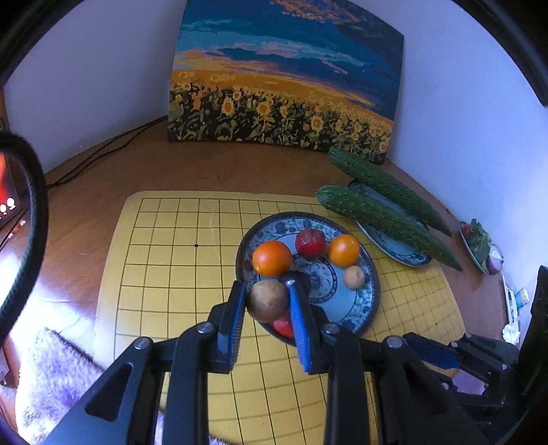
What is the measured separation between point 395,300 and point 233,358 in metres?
0.212

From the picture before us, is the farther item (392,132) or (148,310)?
(392,132)

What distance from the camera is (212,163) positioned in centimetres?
29.4

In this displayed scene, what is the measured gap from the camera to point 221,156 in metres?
0.308

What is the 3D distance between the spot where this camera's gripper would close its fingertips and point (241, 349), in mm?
60

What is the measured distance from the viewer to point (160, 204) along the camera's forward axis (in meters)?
0.217

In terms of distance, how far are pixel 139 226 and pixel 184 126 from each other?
8.06 inches

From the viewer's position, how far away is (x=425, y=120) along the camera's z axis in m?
0.368

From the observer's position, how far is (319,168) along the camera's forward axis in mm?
350

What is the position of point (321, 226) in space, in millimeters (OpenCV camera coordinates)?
(64, -8, 235)

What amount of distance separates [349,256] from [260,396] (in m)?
0.147

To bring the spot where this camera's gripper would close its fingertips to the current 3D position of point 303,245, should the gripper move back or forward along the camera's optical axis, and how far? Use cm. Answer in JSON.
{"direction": "forward", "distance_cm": 6.3}

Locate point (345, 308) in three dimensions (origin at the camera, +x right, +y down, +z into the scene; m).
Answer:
(0.076, 0.071, 0.181)

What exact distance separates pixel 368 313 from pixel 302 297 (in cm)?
11.5

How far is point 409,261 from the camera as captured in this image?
230 millimetres

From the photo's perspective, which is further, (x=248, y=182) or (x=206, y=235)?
(x=248, y=182)

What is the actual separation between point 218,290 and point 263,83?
333mm

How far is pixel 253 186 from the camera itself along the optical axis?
275 mm

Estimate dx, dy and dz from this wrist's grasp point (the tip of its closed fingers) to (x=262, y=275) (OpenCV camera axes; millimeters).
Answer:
(-2, 0, 42)

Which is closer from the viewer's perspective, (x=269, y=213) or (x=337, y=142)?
(x=269, y=213)

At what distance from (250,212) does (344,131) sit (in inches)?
11.83

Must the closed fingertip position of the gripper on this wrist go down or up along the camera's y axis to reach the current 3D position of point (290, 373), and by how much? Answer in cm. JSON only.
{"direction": "down", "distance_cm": 7.6}

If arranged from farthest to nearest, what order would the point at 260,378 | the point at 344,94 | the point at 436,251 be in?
1. the point at 344,94
2. the point at 436,251
3. the point at 260,378

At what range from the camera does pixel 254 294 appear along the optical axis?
0.112 m

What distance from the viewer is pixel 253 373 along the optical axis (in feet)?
0.441

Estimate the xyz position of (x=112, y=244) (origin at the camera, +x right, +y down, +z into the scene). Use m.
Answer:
(-0.154, 0.011, 0.171)

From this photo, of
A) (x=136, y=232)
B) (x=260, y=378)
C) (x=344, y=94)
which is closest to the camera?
(x=260, y=378)
